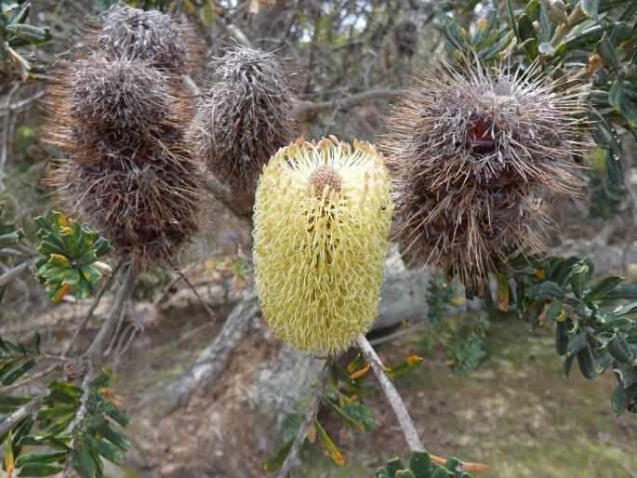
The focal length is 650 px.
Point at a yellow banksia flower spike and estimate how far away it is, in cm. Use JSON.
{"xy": [321, 241], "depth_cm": 30.3}
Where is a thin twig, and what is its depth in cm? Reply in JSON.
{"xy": [391, 394], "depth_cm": 34.8}
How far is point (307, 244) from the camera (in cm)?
30.4
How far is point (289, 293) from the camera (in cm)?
31.7
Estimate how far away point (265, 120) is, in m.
0.355
